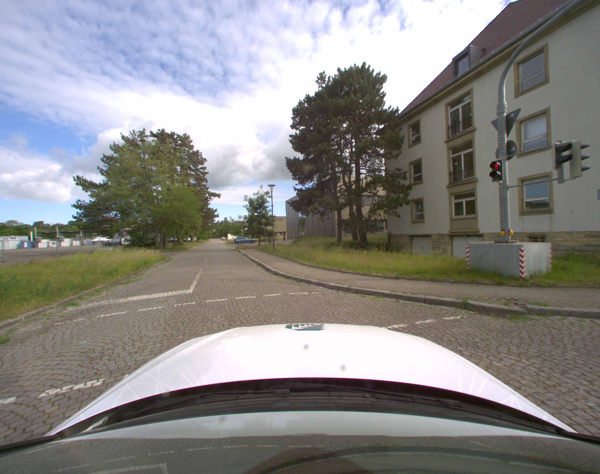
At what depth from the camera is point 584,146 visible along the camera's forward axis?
18.3ft

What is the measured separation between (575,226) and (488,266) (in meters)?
10.2

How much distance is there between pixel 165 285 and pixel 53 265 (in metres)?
8.57

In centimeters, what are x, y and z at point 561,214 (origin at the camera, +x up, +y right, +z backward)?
(118, 1387, -1243)

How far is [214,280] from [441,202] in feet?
60.6

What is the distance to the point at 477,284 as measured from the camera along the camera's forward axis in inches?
246

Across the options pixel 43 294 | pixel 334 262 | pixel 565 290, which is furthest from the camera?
pixel 334 262

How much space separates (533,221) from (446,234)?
5.56 meters

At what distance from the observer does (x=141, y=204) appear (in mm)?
32048

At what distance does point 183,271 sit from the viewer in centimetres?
1100

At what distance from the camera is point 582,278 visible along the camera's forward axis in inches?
227

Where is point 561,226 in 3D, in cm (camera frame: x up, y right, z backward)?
(53, 1390, -1245)

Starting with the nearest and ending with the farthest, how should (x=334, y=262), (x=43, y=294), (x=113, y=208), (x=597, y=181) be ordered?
(x=43, y=294), (x=334, y=262), (x=597, y=181), (x=113, y=208)

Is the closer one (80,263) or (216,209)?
(80,263)

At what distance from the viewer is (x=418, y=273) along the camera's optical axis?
7.51 m

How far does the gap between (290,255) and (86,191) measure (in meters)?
36.3

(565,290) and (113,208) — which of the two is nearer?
(565,290)

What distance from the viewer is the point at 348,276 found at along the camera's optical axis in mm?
8255

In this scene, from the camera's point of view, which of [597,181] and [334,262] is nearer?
[334,262]

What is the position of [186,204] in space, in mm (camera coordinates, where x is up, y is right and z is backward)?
(4114, -14503, -30248)

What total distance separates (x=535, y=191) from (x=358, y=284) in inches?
653

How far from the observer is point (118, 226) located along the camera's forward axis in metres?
28.5

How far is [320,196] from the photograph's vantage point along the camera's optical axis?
779 inches
